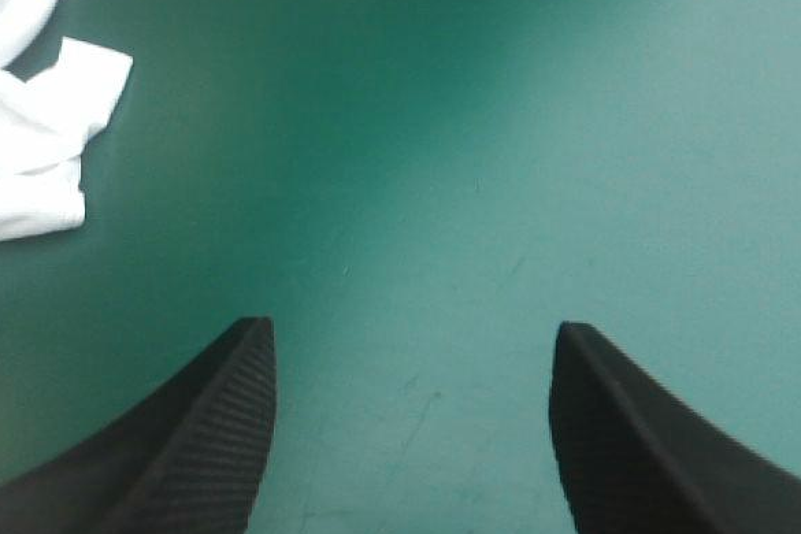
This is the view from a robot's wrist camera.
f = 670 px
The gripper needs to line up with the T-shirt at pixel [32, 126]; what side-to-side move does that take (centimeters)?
Left by 20.5 cm

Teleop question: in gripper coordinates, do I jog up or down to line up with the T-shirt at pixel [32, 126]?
Down

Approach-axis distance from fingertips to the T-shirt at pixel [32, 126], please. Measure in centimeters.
Approx. 25.4 cm

